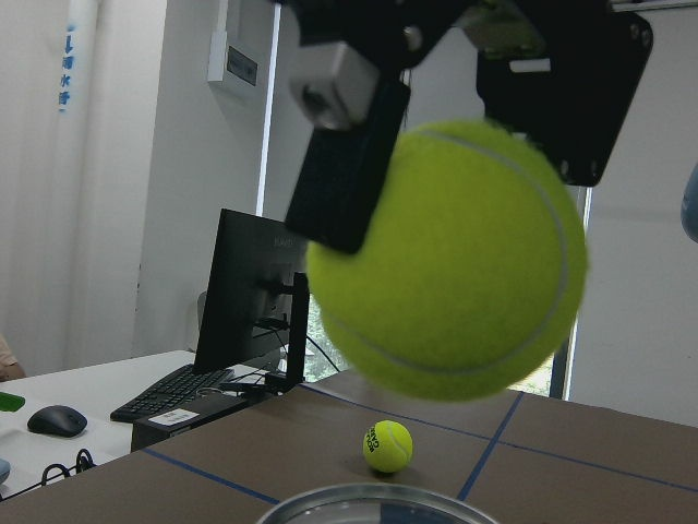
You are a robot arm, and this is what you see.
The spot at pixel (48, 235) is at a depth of 2.22 m.
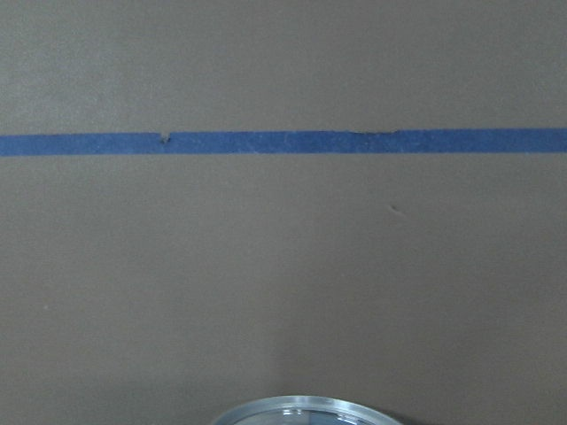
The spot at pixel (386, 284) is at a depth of 0.18 m.
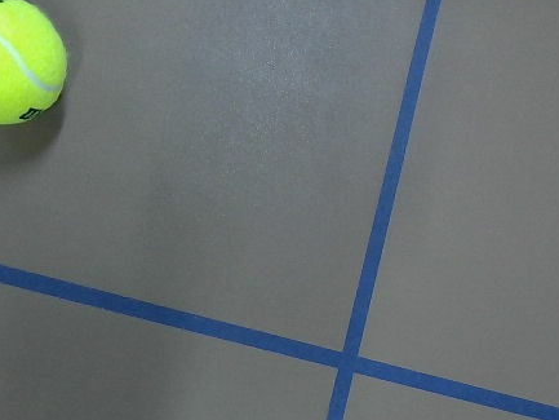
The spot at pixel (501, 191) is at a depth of 0.39 m.
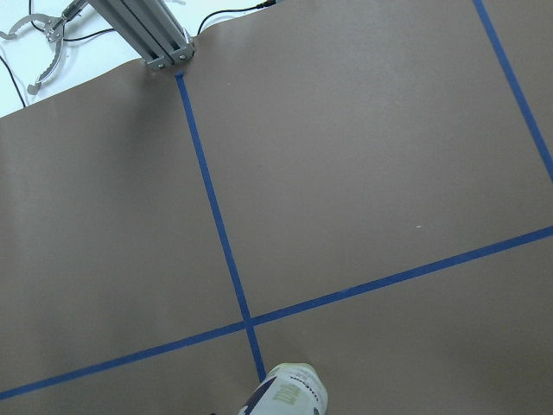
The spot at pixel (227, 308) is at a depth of 0.50 m.
